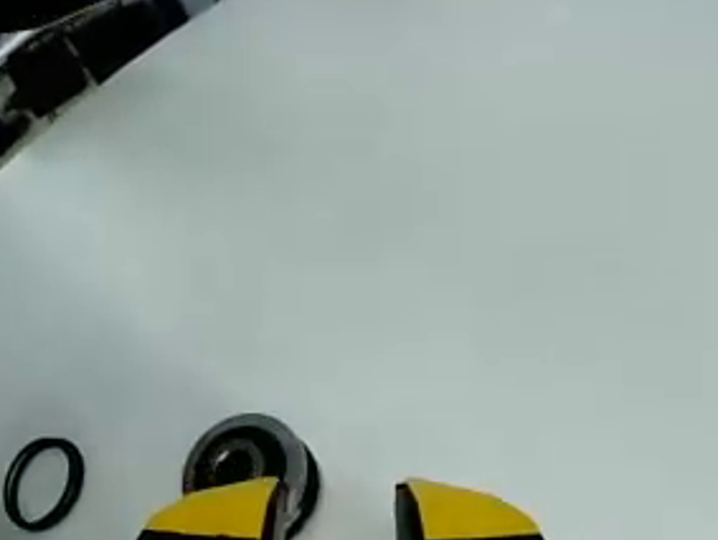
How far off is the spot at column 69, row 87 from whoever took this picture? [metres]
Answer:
2.982 m
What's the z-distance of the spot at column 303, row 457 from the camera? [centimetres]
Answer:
15.0 cm
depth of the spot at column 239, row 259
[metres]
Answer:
0.249 m
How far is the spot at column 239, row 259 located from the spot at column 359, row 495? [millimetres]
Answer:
132 mm
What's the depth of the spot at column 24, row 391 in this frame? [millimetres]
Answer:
229 mm
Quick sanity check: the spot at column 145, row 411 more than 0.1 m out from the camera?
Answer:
Yes
